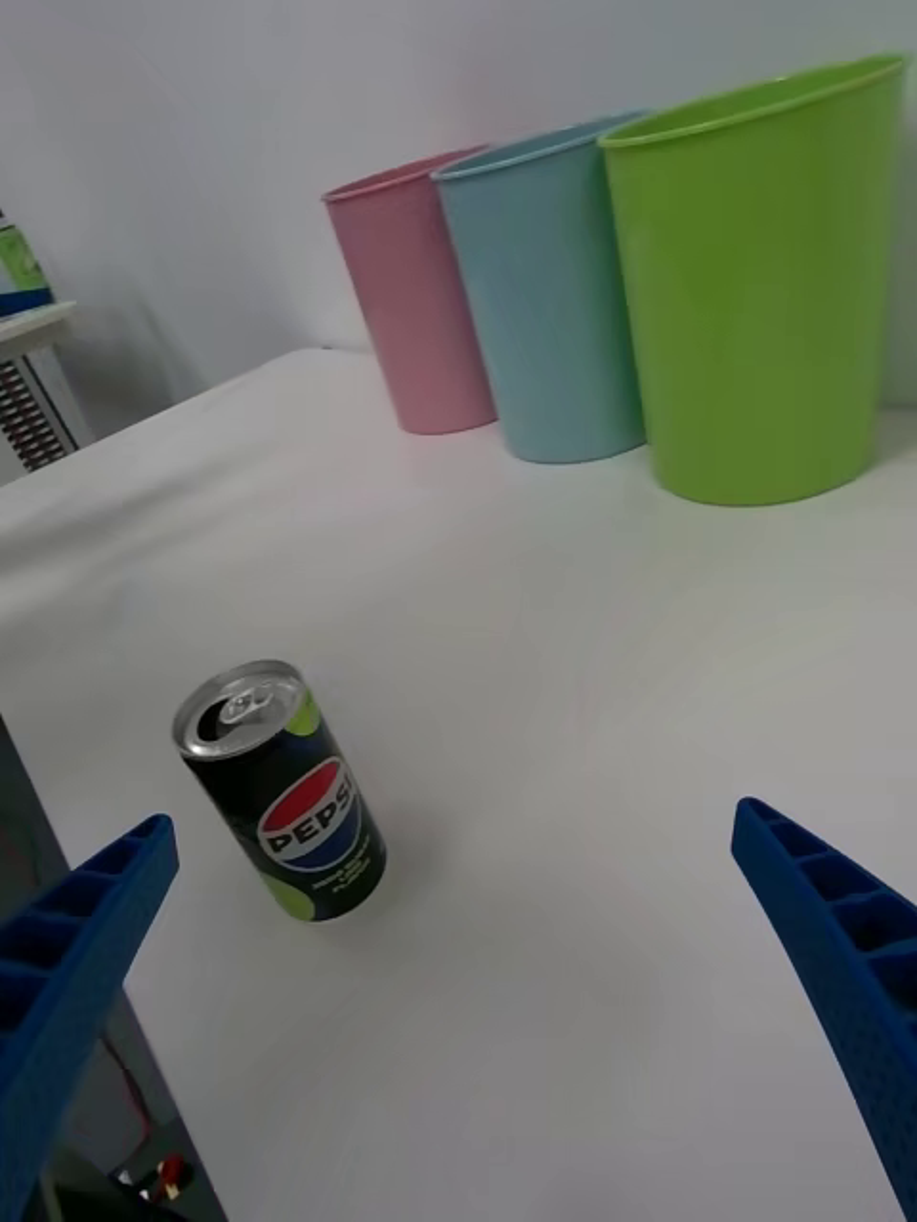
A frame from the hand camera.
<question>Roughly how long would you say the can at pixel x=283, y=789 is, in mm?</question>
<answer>111 mm</answer>
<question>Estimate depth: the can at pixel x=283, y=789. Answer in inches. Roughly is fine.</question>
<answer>11 in</answer>
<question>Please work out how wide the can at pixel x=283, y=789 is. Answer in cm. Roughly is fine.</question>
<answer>5 cm</answer>
